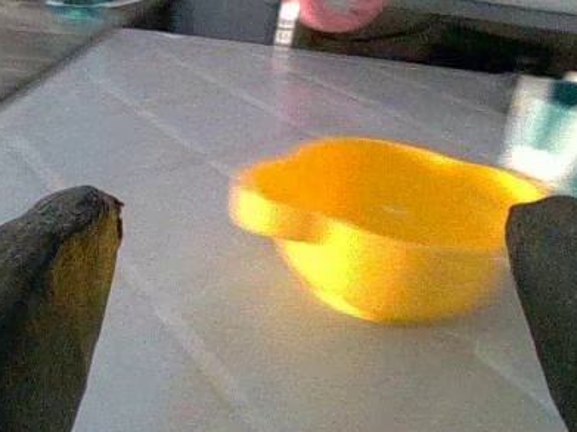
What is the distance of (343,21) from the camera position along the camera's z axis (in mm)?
673

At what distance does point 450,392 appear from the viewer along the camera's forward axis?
0.246 m

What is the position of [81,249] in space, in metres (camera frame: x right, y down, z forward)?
(-0.029, 0.005, 0.082)

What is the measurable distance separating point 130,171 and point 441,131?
0.932ft

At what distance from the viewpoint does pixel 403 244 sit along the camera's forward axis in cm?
22.6

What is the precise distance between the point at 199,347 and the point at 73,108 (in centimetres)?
29.0

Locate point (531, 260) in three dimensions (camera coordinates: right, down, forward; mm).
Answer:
(38, 7, 96)

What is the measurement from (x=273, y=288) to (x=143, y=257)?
0.218ft

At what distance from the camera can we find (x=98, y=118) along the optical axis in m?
0.449

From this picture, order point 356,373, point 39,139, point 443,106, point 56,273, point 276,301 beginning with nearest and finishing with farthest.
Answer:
point 56,273, point 356,373, point 276,301, point 39,139, point 443,106

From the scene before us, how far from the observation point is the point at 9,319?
64 mm

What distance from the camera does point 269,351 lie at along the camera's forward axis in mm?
250

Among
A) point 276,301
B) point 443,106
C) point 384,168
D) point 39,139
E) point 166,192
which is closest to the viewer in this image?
point 276,301

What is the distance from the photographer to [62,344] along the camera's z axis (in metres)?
0.076

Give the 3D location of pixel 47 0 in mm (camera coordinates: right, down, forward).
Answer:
(-331, -296, 782)

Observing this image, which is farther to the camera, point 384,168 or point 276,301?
point 384,168

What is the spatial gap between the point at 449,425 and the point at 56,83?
432 millimetres

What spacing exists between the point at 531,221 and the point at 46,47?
0.601 meters

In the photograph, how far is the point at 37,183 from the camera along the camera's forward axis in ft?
1.134

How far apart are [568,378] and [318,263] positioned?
16.8cm

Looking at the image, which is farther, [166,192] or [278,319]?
[166,192]

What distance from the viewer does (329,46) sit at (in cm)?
76.5

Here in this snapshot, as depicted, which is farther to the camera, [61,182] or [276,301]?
[61,182]
